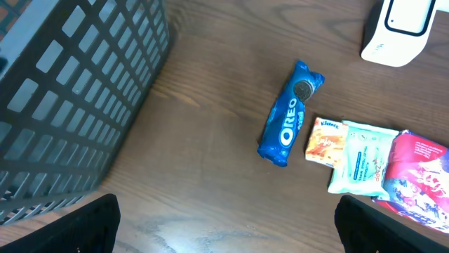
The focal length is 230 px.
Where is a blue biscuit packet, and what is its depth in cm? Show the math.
Location: (284, 122)
Edge pixels: (269, 159), (308, 70)
Size in the image = √((308 − 269)² + (159 − 70)²) = 97 px
Physical size ≈ 17.5 cm
Depth = focal length × physical size / size in the image = 230 × 17.5 / 97 = 41.5 cm
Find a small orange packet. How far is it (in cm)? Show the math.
Location: (326, 144)
Edge pixels: (322, 163), (334, 122)
Size in the image = √((334 − 322)² + (163 − 122)²) = 43 px
Physical size ≈ 7.0 cm
Depth = focal length × physical size / size in the image = 230 × 7.0 / 43 = 37.4 cm
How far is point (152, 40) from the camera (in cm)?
34.3
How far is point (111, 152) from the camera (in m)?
0.366
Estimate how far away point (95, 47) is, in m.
0.226
